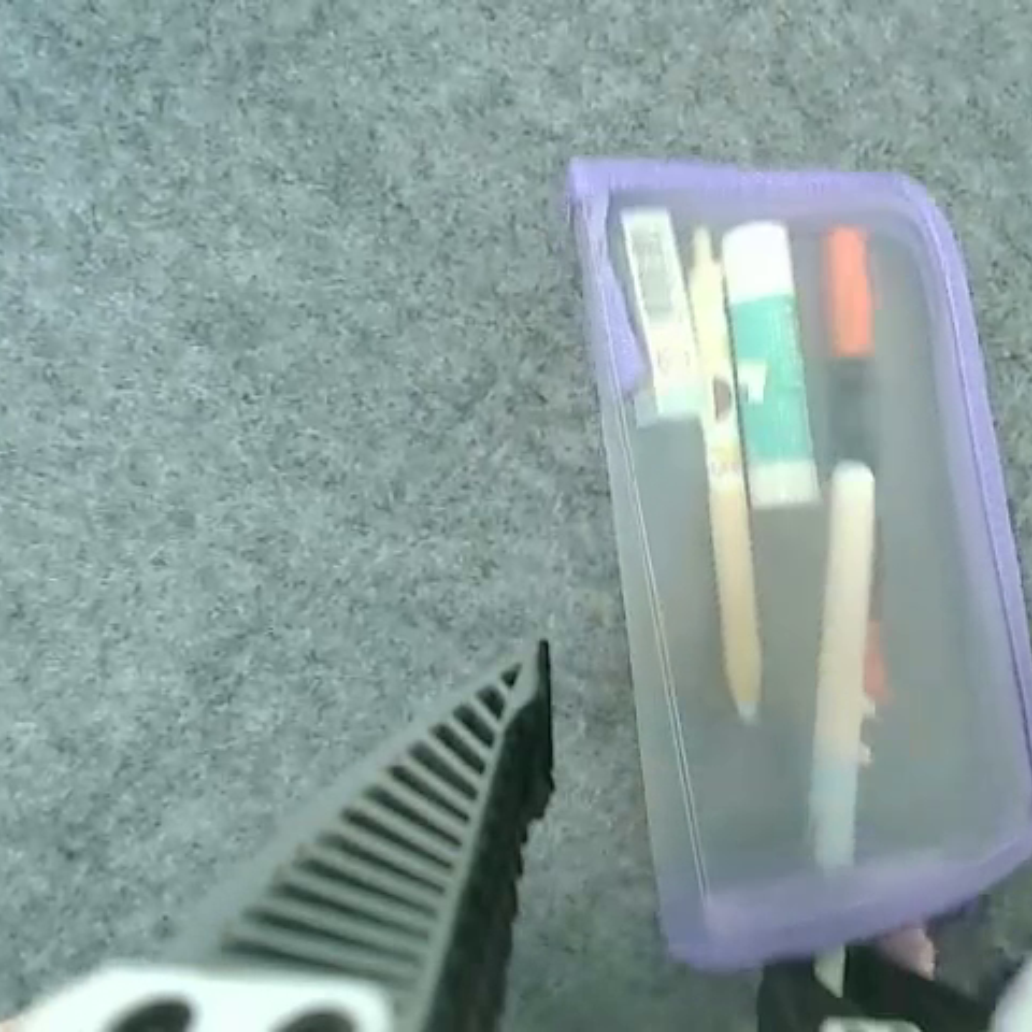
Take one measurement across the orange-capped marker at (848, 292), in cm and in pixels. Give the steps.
True span ≈ 4.0 cm
Endpoints: (843, 226), (853, 355)
Apparent span = √((853 − 843)² + (355 − 226)²) = 129 px
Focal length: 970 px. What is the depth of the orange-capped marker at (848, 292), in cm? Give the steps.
Depth = focal length × true span / apparent span = 970 × 4.0 / 129 = 30.1 cm
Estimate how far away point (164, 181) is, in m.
0.25
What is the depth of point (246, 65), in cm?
25.8
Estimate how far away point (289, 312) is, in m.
0.26
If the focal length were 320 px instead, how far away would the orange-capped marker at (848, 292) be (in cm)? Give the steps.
Depth = focal length × true span / apparent span = 320 × 4.0 / 129 = 9.9 cm
